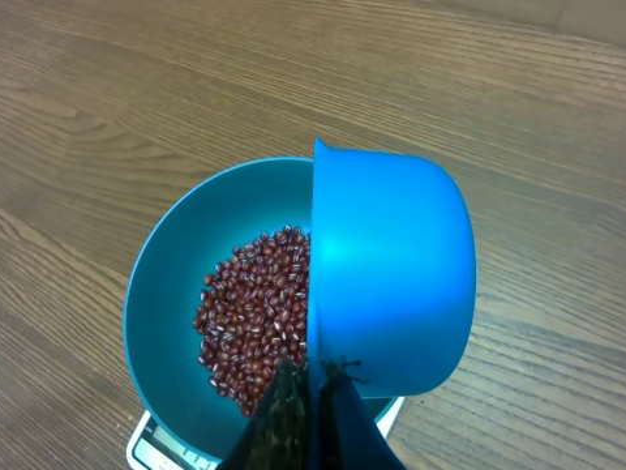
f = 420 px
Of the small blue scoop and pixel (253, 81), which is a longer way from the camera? pixel (253, 81)
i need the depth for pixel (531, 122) 35.0 cm
